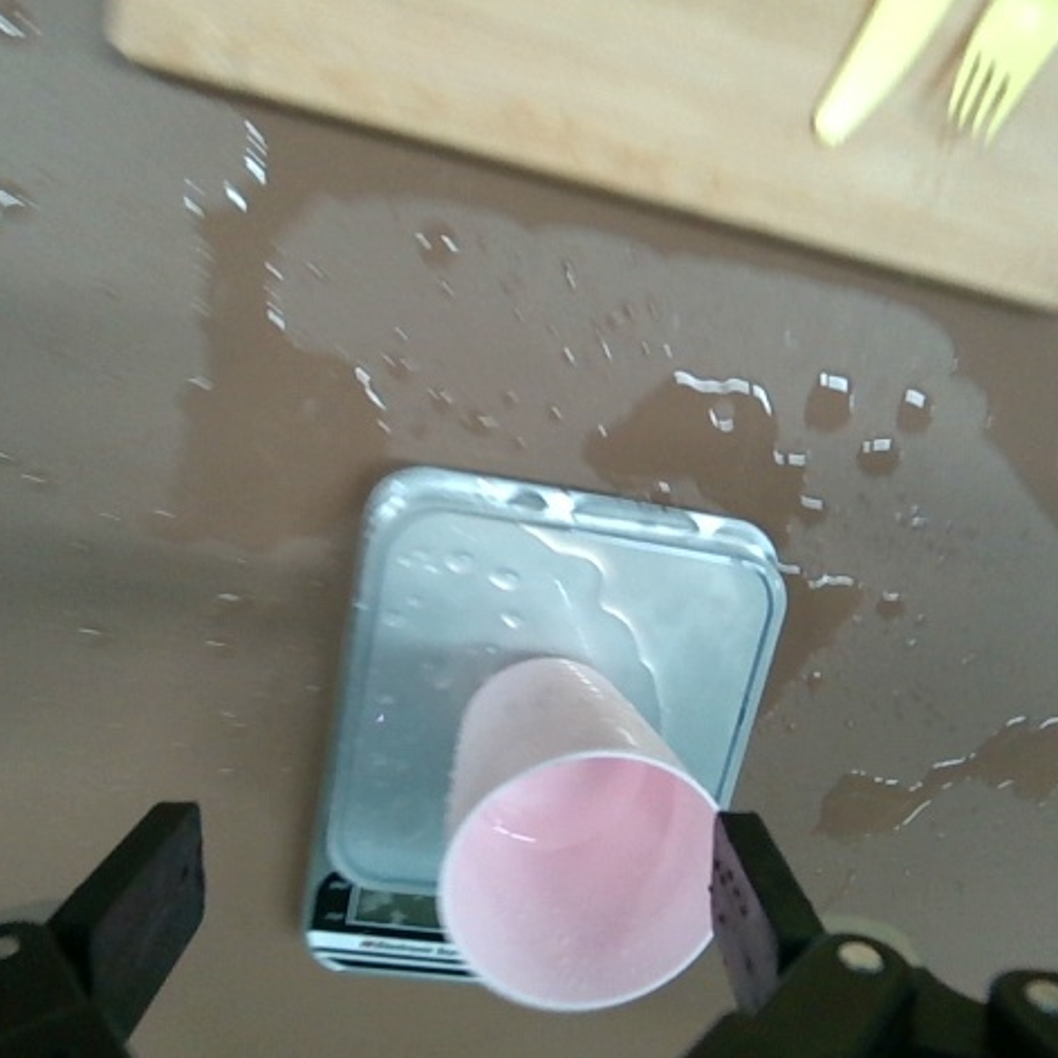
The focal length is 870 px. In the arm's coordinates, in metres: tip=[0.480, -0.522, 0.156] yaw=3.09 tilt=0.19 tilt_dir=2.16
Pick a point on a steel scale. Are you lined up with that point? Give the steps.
Steel scale: at (442, 633)
Where the gripper would land: (438, 629)
Gap right in the picture ≈ 0.001 m
Gap up in the picture ≈ -0.001 m
Picture right, in the arm's axes = (cos(yaw), sin(yaw)) = (cos(3.09), sin(3.09)) = (-0.999, 0.052)
Picture up, in the arm's axes = (-sin(yaw), cos(yaw)) = (-0.052, -0.999)
Move = gap right · picture right + gap up · picture up = 0.001 · (-0.999, 0.052) + (-0.001) · (-0.052, -0.999) = (-0.001, 0.001) m
Target = tip + move = (0.480, -0.522) + (-0.001, 0.001) = (0.479, -0.521) m
Length of the move = √((-0.001)² + 0.001²) = 0.001 m
Lined up (within 0.02 m)? 0.001 < 0.02, so yes
